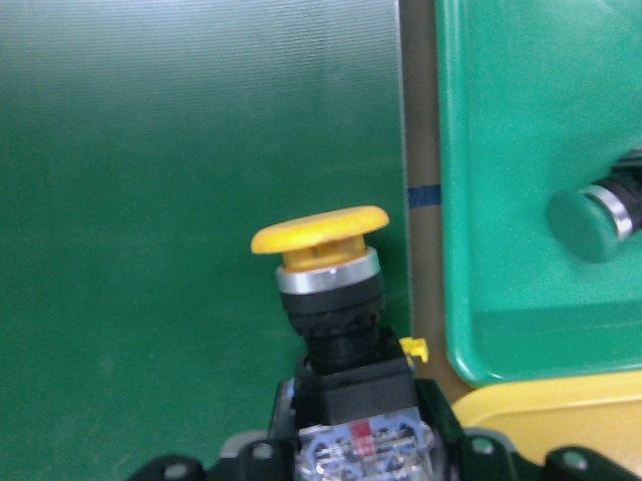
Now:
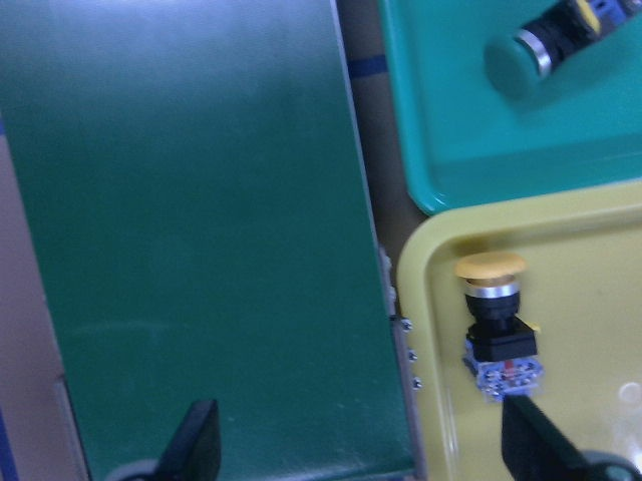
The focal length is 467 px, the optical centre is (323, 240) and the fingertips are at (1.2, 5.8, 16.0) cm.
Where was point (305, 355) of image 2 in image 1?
out of view
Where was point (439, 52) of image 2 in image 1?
[497, 189]
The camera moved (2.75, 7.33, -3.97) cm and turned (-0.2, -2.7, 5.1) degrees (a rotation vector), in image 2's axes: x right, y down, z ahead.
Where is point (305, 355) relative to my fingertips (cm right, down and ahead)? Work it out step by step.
Match in image 1: out of view, so can't triangulate
Depth by eye: about 21.3 cm
Right of the camera = (x - centre x) * depth / focal length = (305 - 323) * 21.3 / 467 = -0.8 cm
Down from the camera = (y - centre y) * depth / focal length = (355 - 240) * 21.3 / 467 = 5.2 cm
Offset = (right, down, depth) - fingertips = (-0.8, 5.2, 21.3) - (1.2, 5.8, 16.0) = (-2.0, -0.6, 5.3) cm
Between the fingers? no
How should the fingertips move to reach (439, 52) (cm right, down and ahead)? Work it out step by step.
Match in image 1: (497, 189)
Lens distortion: small
Corrected for the turn = (497, 189) rotated by (0.2, 2.7, -5.1) degrees = (517, 170)
Parallax in y = 170 - 52 = 118 px
Pixels from centre = 170 - 240 = -70 px
Depth = (focal length * move down - pixels from centre * move ahead) / parallax = (467 * 7.33 - (-70) * (-3.97)) / 118 = (3423.11 - 277.9) / 118 = 3145.21 / 118 = 26.7 cm
Right of the camera = (x - centre x) * depth / focal length = (439 - 323) * 26.7 / 467 = 6.6 cm
Down from the camera = (y - centre y) * depth / focal length = (52 - 240) * 26.7 / 467 = -10.7 cm
Offset = (right, down, depth) - fingertips = (6.6, -10.7, 26.7) - (1.2, 5.8, 16.0) = (5.4, -16.5, 10.7) cm
Between the fingers? no
